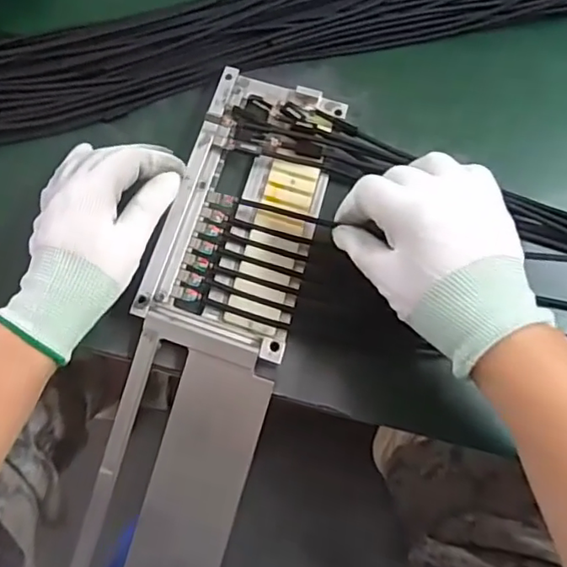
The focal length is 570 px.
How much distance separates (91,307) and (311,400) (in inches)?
5.94

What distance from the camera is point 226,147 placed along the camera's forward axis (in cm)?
39.8

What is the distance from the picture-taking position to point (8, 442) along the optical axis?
318mm

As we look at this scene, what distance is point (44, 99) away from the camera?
410 mm

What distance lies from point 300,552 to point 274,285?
3.056 feet

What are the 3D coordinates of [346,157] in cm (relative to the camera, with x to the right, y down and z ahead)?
(4.5, -9.5, 41.9)

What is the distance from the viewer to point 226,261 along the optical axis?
1.274ft

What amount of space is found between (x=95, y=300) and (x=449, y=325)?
0.191 m

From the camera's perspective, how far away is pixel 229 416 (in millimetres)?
369

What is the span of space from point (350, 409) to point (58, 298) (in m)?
0.194

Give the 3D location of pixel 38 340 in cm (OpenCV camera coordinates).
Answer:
(-13.6, 3.1, 30.9)

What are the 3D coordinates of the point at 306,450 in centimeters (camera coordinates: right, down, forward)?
(3.3, 30.9, 120.7)

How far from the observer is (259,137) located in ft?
1.339

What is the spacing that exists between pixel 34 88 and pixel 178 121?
11.9 centimetres

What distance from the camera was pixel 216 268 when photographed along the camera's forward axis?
1.259 feet

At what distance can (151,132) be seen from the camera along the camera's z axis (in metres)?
0.418

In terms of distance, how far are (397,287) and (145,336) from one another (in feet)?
0.512

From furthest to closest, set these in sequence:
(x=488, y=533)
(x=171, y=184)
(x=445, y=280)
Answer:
(x=488, y=533) > (x=171, y=184) > (x=445, y=280)

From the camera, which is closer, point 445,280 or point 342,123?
point 445,280

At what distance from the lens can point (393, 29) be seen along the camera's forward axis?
44.5cm

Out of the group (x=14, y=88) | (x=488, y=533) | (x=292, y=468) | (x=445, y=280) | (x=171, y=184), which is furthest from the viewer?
(x=292, y=468)

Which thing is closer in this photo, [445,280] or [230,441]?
[445,280]

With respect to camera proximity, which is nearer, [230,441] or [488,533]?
[230,441]
